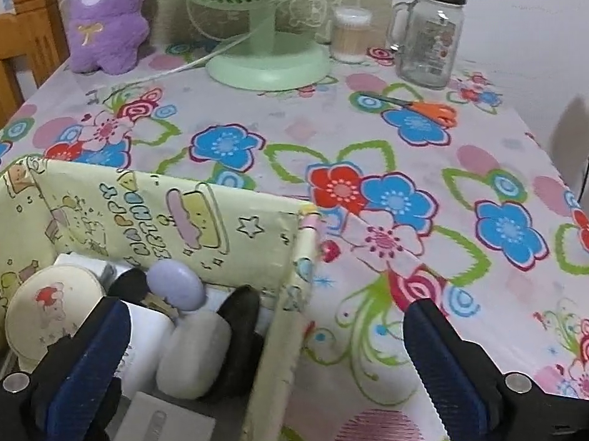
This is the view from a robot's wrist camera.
Pulled directly away from the camera, would the lavender round gadget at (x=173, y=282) lead the way ahead of the purple plush?
Answer: No
Pulled directly away from the camera, would the lavender round gadget lead the way ahead of the purple plush?
Answer: No
Turning the picture 90 degrees clockwise into portrait, which half would hold the purple plush, the bottom or top?
Answer: Top
A tally swapped the sizes of the two items. Which item, the purple plush or the lavender round gadget, did it record as the small one?
Answer: The purple plush
Rotating the picture 90 degrees counterclockwise, which would sit farther left, the purple plush or the lavender round gadget?
Answer: The purple plush
With the purple plush in the right hand and the lavender round gadget in the left, each pinched across its width, which hand has the larger gap between its fingers, right arm or left arm?
Answer: Right arm
